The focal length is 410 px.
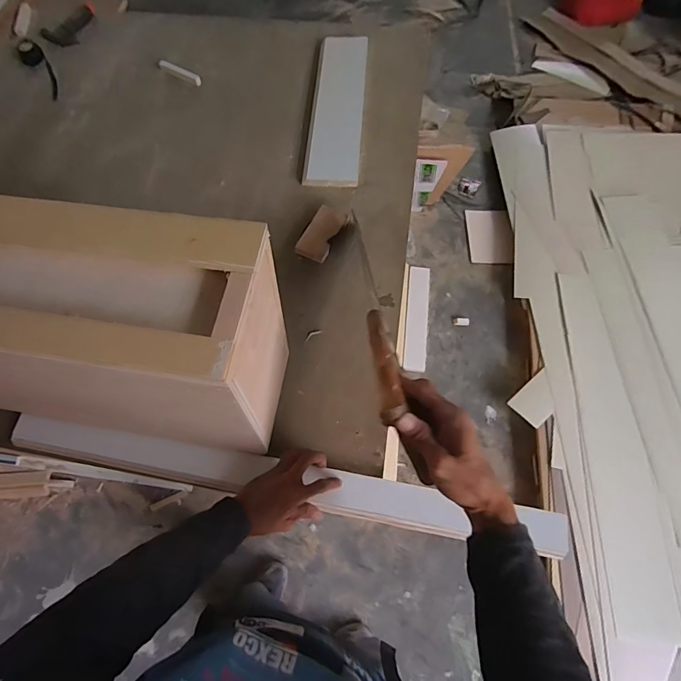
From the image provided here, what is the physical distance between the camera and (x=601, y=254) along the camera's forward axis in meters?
1.683

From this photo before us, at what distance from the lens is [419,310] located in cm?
166.8

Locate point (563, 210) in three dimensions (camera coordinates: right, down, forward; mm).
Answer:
(885, -517, 1789)

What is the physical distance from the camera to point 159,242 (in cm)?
39.6

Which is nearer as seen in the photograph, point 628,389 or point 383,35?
point 383,35

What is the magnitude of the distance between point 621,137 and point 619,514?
1589mm

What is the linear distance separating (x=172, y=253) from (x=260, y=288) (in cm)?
9.4

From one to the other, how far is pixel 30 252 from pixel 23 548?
4.461 ft

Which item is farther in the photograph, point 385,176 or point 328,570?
point 328,570

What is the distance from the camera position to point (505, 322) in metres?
1.637

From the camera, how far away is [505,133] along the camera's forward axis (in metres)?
1.955

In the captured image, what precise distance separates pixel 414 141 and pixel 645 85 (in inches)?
76.75

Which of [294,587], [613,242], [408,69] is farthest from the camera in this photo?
[613,242]

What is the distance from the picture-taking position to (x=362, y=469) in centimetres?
62.8

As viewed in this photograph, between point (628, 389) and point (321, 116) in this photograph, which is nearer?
point (321, 116)

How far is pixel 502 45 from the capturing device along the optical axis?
2256mm

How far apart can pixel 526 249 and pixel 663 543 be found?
41.84 inches

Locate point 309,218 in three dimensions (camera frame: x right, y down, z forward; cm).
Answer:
(-6.8, -24.6, 84.6)

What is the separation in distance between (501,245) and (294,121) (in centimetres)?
113.4

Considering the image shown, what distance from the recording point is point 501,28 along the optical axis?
229.0 centimetres

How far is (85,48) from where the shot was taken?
1.019m

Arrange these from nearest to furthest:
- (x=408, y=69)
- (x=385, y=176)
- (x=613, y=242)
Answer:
1. (x=385, y=176)
2. (x=408, y=69)
3. (x=613, y=242)

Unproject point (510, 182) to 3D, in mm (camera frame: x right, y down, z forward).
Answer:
(699, -653, 1843)
